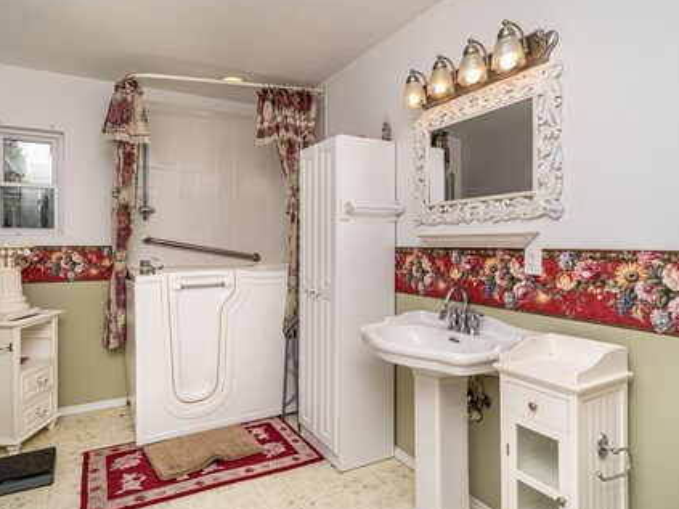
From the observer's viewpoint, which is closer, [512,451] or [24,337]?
[512,451]

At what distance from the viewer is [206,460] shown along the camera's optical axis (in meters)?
2.31

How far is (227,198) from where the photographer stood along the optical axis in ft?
11.3

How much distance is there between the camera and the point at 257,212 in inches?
141

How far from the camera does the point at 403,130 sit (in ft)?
7.88

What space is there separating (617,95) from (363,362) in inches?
65.0

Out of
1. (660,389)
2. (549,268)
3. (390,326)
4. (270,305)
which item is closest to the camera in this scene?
(660,389)

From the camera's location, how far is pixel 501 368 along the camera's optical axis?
1.54 meters

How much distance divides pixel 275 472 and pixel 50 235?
2.23 metres

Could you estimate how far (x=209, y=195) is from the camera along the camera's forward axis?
3.37 m

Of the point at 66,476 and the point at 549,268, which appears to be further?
the point at 66,476

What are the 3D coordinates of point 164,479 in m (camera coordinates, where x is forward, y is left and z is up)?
(2.14, 0.91, -1.15)

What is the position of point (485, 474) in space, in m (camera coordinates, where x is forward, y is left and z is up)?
(2.03, -0.66, -1.00)

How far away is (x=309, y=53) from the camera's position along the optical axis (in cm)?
265

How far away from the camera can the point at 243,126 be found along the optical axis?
349 centimetres

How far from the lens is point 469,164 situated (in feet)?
6.66

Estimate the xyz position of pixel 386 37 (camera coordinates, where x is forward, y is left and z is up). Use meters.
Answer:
(2.48, -0.26, 1.27)

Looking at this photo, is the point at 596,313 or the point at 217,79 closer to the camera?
the point at 596,313

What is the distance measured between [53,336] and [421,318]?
7.72ft

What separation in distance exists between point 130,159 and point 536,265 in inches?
100

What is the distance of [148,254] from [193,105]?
123 cm

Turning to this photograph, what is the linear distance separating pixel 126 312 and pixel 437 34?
2.60 m

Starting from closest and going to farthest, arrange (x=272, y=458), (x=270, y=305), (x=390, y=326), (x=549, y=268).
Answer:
(x=549, y=268)
(x=390, y=326)
(x=272, y=458)
(x=270, y=305)
